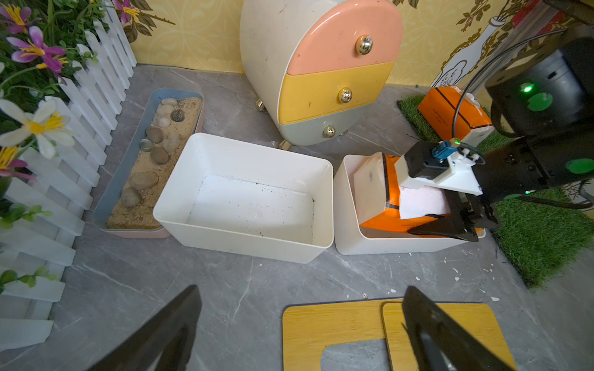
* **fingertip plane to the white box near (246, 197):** 0.250 meters
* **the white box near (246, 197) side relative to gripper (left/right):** left
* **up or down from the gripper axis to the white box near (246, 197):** down
